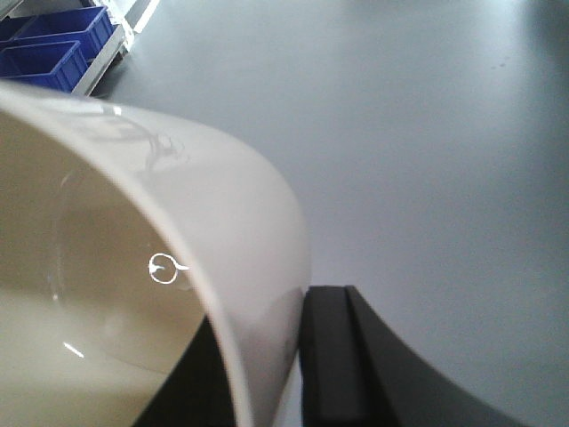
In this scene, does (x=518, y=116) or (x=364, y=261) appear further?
(x=518, y=116)

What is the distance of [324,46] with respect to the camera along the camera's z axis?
2204mm

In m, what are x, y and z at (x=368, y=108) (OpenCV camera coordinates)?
(0.346, -0.359, 1.764)

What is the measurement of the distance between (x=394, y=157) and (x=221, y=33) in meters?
1.645

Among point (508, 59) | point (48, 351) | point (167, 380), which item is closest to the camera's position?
point (167, 380)

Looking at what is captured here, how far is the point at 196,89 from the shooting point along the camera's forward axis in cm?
232.8

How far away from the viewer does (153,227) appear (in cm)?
15.0

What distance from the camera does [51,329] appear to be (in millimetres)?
155

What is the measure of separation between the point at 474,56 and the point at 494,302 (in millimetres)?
1105

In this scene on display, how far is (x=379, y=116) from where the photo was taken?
1.713 metres

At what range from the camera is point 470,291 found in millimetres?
1127

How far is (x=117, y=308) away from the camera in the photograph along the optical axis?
0.516 ft

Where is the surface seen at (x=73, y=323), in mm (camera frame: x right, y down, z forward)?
(-74, 44, 157)

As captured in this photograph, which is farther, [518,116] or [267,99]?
[267,99]

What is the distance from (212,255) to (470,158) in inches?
58.73

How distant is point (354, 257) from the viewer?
1307 millimetres

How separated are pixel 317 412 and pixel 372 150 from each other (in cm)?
156.9

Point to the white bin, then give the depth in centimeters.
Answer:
(205, 178), 9.2 centimeters
